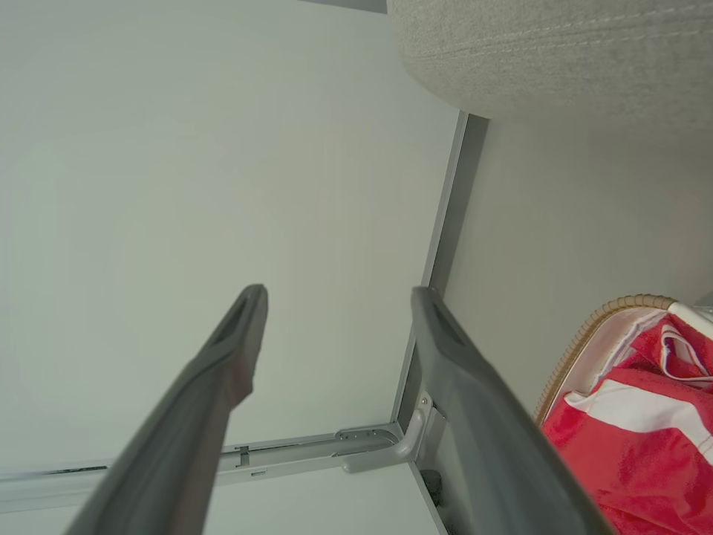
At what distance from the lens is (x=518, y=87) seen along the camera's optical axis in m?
0.238

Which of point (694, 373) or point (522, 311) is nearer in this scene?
point (694, 373)

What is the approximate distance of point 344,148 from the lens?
684mm

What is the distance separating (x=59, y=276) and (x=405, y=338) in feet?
2.399

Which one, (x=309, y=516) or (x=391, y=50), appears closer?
(x=391, y=50)

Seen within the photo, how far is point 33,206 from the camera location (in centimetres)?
56.7

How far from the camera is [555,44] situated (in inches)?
7.42

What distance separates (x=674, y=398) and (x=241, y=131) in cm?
64.6

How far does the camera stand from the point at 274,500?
770mm

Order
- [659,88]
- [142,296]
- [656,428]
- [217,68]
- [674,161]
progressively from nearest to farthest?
[659,88] < [656,428] < [674,161] < [217,68] < [142,296]

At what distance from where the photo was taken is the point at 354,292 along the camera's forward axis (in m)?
0.821

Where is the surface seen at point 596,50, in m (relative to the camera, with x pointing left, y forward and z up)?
(-0.103, 0.171, 0.094)

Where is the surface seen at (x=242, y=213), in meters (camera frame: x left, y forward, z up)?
(0.212, 0.688, 0.100)

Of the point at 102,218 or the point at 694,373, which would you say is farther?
the point at 102,218

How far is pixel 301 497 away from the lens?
0.783 m

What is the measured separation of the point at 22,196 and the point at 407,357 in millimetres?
841

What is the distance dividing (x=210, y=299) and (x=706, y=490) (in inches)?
28.90

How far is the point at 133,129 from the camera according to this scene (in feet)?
1.925

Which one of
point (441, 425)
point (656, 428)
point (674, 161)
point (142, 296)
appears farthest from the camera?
point (441, 425)

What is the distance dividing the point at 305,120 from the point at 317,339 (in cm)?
46.5

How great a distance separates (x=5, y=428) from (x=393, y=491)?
2.852ft

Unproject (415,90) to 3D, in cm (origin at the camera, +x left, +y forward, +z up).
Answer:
(-10.0, 66.6, 30.1)
